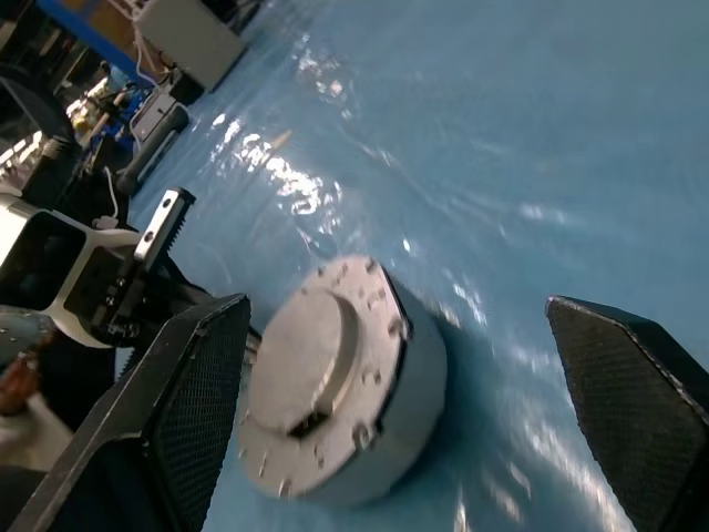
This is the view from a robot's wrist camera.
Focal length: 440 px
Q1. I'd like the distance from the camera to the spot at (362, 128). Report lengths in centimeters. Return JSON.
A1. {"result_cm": 30.9}

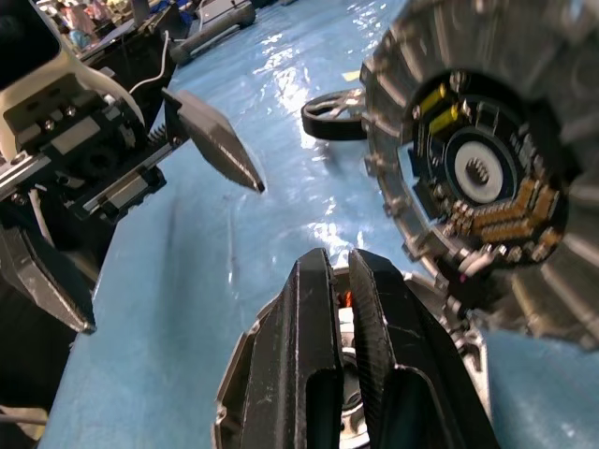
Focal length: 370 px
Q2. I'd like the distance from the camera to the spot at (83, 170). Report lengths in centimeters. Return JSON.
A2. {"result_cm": 16.9}

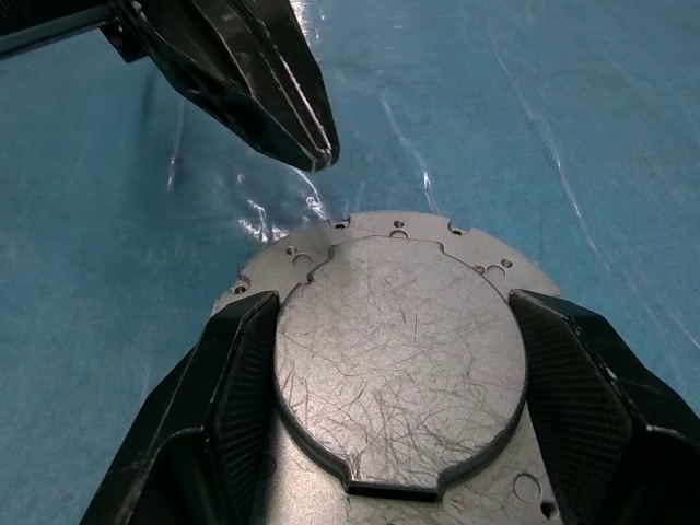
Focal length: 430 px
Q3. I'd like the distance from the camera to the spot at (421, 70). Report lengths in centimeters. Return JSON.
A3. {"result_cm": 23.1}

